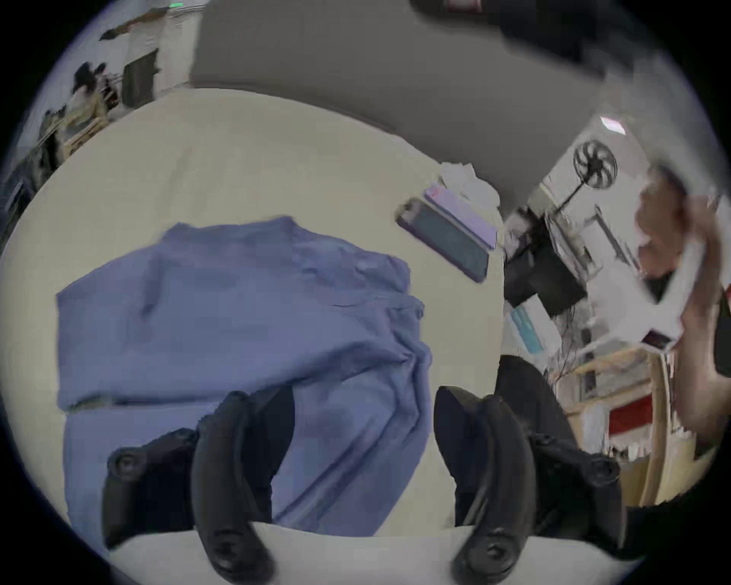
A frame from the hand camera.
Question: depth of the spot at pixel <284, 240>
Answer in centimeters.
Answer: 20.3 centimeters.

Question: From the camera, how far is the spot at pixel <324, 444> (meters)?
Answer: 0.137 meters.

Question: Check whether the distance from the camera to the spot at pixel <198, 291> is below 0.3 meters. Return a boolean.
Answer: True

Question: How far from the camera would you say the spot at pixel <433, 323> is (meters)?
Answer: 0.230 meters.

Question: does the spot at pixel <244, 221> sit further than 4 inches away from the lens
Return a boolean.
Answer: True

